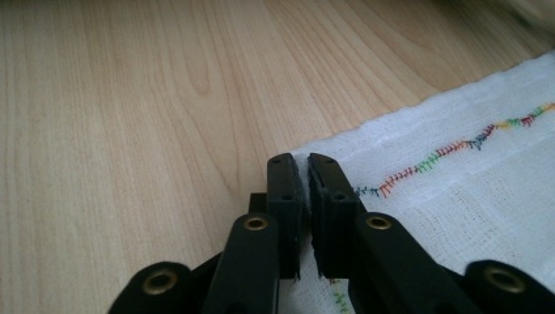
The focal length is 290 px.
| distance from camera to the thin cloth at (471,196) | 0.106 m |
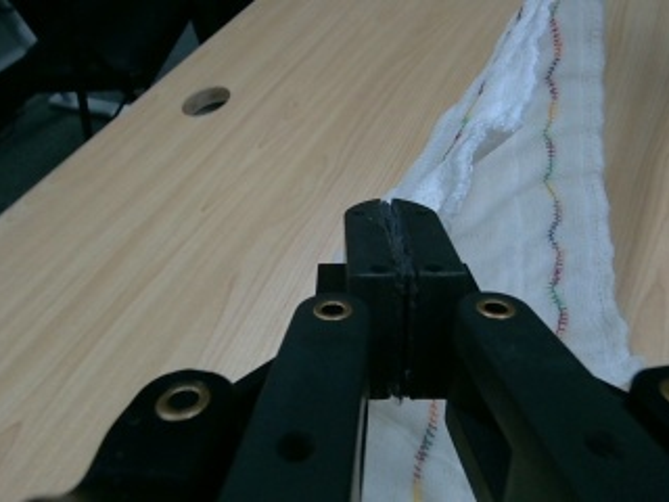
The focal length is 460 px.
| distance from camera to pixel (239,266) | 0.304 m |
